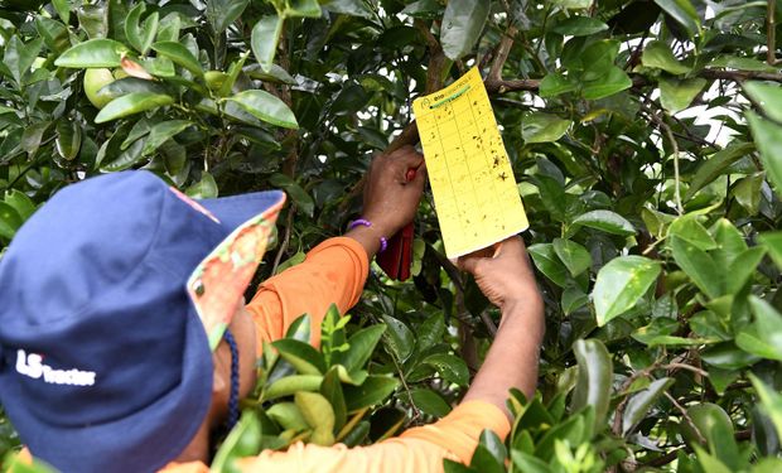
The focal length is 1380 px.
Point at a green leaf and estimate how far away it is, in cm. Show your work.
Pixel: (593, 379)
Endpoints: (590, 338), (595, 426)
Size in the image = √((595 − 590)² + (426 − 338)²) = 88 px
Actual size ≈ 10.0 cm
Depth = focal length × actual size ÷ size in the image = 1380 × 10.0 ÷ 88 = 156.8 cm
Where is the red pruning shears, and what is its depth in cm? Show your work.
Pixel: (399, 247)
Endpoints: (394, 278), (421, 163)
Size in the image = √((421 − 394)² + (278 − 163)²) = 118 px
Actual size ≈ 17.7 cm
Depth = focal length × actual size ÷ size in the image = 1380 × 17.7 ÷ 118 = 207.0 cm
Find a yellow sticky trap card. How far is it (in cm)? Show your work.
Pixel: (468, 167)
Endpoints: (450, 86), (483, 247)
Size in the image = √((483 − 450)² + (247 − 86)²) = 164 px
Actual size ≈ 22.0 cm
Depth = focal length × actual size ÷ size in the image = 1380 × 22.0 ÷ 164 = 185.1 cm
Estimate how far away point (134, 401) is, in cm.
150.5
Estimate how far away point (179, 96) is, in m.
1.772
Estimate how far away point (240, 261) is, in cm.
157.9
